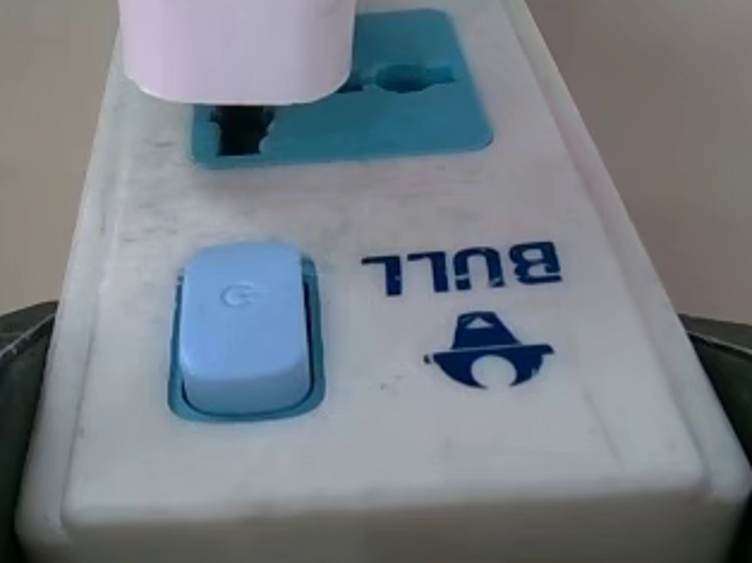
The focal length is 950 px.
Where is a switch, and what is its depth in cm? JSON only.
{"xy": [240, 343], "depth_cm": 7.6}
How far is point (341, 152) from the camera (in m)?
0.096
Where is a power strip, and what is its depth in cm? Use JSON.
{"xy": [513, 456], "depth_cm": 6.9}
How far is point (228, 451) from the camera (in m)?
0.071
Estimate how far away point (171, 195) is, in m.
0.091
